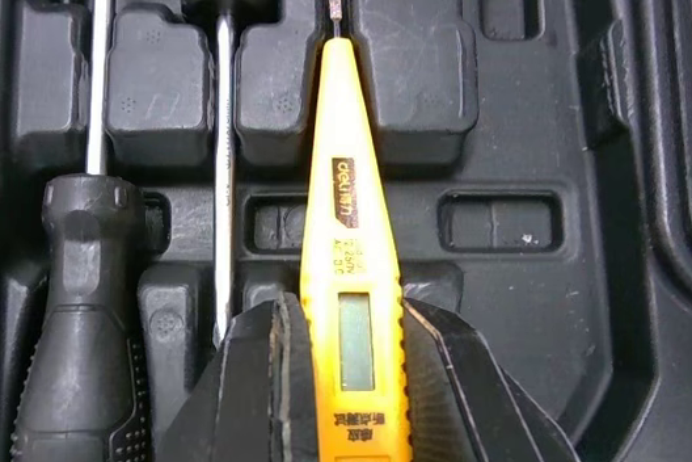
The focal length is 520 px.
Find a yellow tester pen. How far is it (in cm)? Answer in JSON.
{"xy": [350, 292], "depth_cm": 9.2}
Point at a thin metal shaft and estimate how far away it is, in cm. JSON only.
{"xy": [106, 3], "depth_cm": 11.4}
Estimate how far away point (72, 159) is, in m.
0.11
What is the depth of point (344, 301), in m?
0.09
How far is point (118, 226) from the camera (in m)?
0.10
